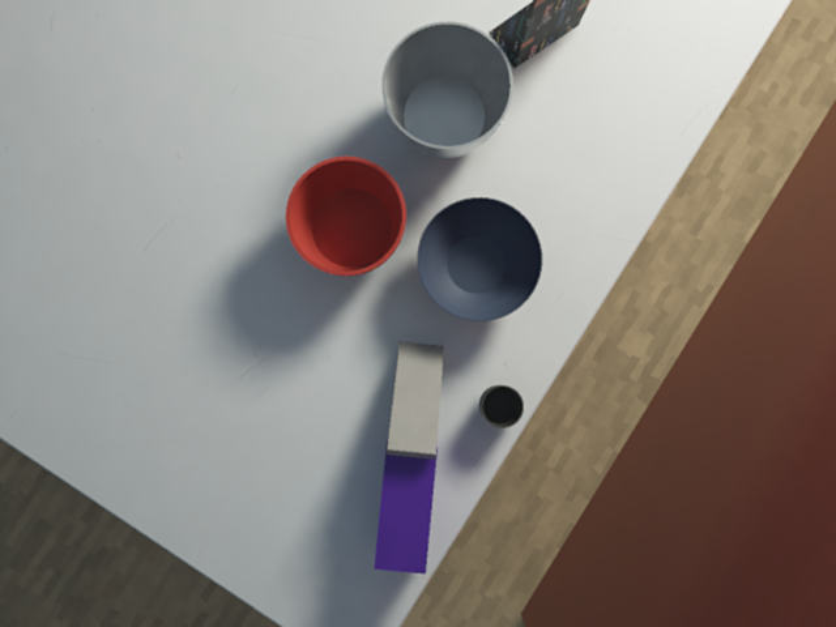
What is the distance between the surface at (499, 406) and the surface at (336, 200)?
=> ~24.1 centimetres.
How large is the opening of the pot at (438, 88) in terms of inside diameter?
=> ~10.4 centimetres.
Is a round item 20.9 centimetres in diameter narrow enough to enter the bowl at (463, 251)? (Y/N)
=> N.
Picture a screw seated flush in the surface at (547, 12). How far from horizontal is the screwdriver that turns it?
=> ~0 degrees.
